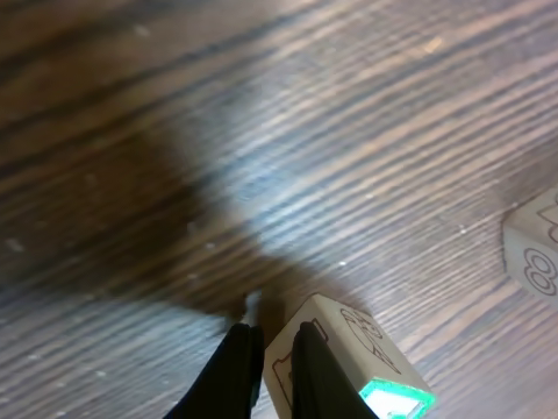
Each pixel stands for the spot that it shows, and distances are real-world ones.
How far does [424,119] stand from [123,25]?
0.233 feet

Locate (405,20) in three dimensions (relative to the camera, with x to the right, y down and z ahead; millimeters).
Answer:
(27, -40, 81)

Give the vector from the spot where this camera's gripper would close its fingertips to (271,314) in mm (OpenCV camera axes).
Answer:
(3, -4, 13)

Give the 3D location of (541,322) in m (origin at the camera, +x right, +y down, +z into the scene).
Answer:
(0.115, 0.050, 0.169)

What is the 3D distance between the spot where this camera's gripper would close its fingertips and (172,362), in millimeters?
27

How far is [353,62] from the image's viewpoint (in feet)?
0.268

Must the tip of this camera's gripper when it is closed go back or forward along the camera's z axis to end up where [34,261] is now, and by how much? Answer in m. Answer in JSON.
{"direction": "back", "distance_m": 0.019}

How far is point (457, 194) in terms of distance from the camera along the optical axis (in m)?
0.112

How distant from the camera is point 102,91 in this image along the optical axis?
6.7cm

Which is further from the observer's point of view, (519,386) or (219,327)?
(519,386)

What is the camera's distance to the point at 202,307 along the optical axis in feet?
0.320

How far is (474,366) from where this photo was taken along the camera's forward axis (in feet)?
0.545

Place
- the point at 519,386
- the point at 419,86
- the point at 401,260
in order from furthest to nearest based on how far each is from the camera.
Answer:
the point at 519,386
the point at 401,260
the point at 419,86

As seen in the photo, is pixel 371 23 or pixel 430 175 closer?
pixel 371 23

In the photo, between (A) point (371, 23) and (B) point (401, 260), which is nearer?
(A) point (371, 23)

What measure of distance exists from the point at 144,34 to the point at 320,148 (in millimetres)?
44

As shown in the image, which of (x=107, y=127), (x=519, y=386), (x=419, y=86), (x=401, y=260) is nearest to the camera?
(x=107, y=127)

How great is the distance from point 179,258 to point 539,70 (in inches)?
4.13

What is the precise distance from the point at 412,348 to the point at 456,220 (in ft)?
0.179

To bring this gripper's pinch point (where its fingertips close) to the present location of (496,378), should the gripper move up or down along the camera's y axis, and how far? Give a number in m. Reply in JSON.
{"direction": "down", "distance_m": 0.045}

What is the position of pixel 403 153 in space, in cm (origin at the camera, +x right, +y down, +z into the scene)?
(3.2, -1.4, 9.8)

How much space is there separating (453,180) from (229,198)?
0.215 feet

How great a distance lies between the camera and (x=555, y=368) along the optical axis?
0.649 ft

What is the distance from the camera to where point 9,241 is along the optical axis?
0.237 feet

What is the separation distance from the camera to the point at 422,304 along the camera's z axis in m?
0.131

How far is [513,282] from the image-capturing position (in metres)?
0.146
